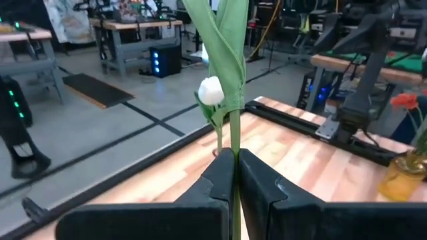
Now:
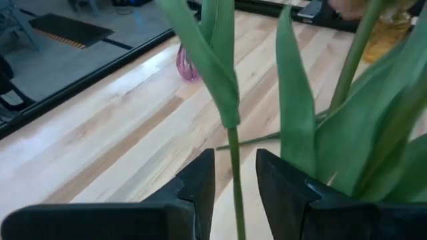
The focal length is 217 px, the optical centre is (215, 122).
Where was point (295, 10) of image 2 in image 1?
[314, 128]
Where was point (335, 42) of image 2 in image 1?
[352, 167]
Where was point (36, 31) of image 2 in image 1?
[66, 86]
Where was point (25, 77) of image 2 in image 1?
[41, 128]
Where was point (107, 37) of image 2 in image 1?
[128, 101]
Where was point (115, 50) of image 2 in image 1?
[131, 114]
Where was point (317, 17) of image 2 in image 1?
[333, 139]
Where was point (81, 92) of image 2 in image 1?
[109, 189]
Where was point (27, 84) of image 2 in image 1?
[41, 135]
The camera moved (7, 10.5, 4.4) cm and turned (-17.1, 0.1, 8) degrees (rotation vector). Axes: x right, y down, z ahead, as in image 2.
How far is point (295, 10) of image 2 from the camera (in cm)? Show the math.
Match in image 1: (314, 128)
Lens distortion: small
With the camera's turn undone = (314, 128) rotated by (17.1, -0.1, -8) degrees = (313, 47)
Shift in y = 47 - 10 = 37 px
Pixels from centre = 47 - 122 = -75 px
Depth = (focal length * move down - pixels from centre * move ahead) / shift = (217 * 10.5 - (-75) * 4.4) / 37 = (2278.5 - (-330)) / 37 = 2608.5 / 37 = 70.5 cm
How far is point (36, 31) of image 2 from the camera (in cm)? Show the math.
Match in image 1: (66, 86)
Lens distortion: small
With the camera's turn undone = (66, 86) rotated by (17.1, -0.1, -8) degrees = (44, 38)
Shift in x = 44 - 36 = 8 px, too small to triangulate
Depth ≈ 288.7 cm
